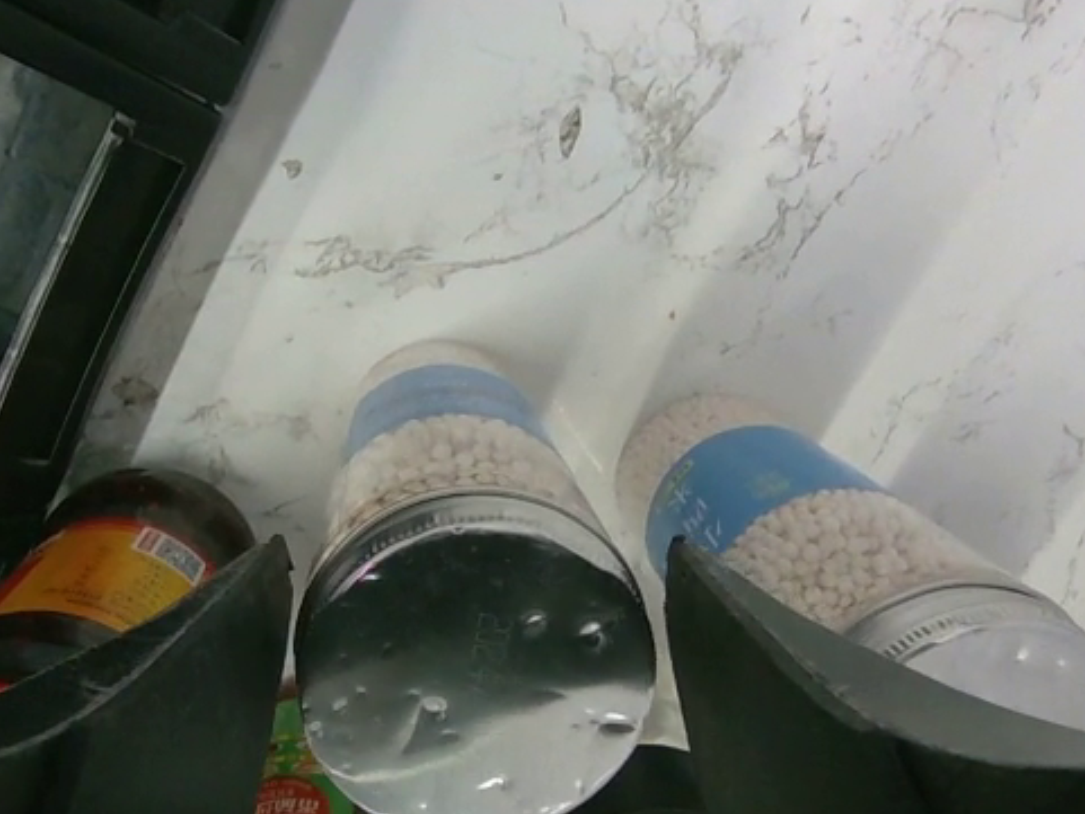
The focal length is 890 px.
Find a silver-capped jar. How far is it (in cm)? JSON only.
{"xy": [474, 636], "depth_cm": 13.3}
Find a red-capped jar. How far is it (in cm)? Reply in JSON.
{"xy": [134, 540], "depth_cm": 22.6}
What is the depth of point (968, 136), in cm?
26.7
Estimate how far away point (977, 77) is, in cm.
26.2
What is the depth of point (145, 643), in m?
0.101
